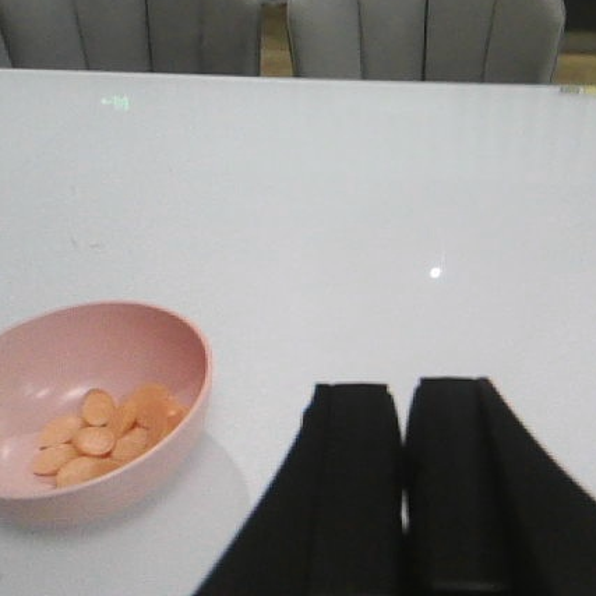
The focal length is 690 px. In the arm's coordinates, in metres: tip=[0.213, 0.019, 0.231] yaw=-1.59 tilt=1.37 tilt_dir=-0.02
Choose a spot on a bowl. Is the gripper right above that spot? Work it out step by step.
Bowl: at (30, 376)
Going straight down, the gripper lands at: (404, 433)
Gap right in the picture ≈ -0.201 m
Gap up in the picture ≈ 0.195 m
Picture right, in the arm's axes = (cos(yaw), sin(yaw)) = (cos(-1.59), sin(-1.59)) = (-0.019, -1.000)
Picture up, in the arm's axes = (-sin(yaw), cos(yaw)) = (1.000, -0.019)
Move = gap right * picture right + gap up * picture up = -0.201 * (-0.019, -1.000) + 0.195 * (1.000, -0.019) = (0.199, 0.197) m
Goal = tip + move = (0.213, 0.019) + (0.199, 0.197) = (0.412, 0.216) m
Length of the move = sqrt(0.199^2 + 0.197^2) = 0.280 m
Lined up (within 0.02 m)? 0.280 >= 0.02, so no
